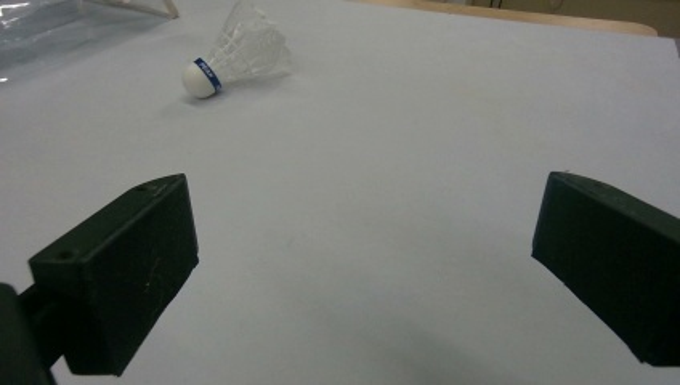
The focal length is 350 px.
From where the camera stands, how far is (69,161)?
0.222m

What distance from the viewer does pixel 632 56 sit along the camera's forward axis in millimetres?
289

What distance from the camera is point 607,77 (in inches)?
10.52

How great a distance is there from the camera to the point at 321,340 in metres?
0.134

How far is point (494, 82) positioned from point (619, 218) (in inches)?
9.04

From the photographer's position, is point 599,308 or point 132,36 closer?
point 599,308

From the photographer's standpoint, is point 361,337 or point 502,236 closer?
point 361,337

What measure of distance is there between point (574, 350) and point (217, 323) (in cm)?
13.7

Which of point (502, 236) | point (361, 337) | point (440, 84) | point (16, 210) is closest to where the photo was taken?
point (361, 337)

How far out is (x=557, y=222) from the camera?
0.082 meters

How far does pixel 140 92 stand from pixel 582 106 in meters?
0.337

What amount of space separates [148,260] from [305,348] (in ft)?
0.265

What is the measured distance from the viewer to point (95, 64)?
1.072ft

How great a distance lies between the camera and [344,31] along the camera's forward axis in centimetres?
35.1

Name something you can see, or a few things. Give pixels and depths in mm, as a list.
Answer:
- bag (50, 24): 419 mm
- shuttlecock (233, 53): 267 mm

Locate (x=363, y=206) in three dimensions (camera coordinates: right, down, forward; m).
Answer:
(0.013, 0.007, 0.182)

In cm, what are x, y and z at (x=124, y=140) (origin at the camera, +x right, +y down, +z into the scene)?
(-14.6, -3.6, 23.6)

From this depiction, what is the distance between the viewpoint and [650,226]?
0.063 m
